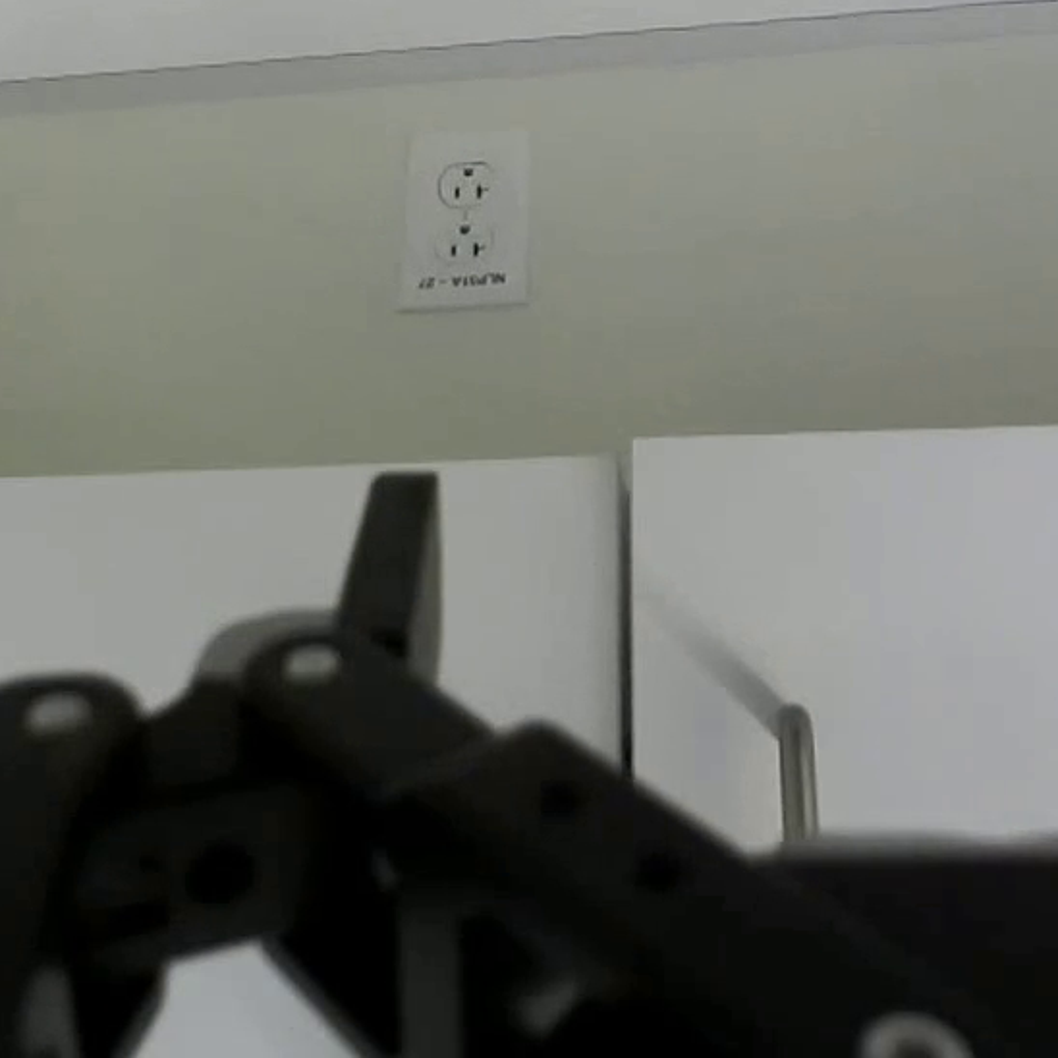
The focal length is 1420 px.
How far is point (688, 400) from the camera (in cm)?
75.4
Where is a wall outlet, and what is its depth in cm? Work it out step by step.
Location: (466, 221)
Opposite edges: (406, 222), (528, 222)
Size in pixels = 528 − 406 = 122 px
Real size ≈ 7.1 cm
Depth = focal length × real size / size in pixels = 1420 × 7.1 / 122 = 82.6 cm
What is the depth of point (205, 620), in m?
0.379
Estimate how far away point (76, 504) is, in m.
0.400
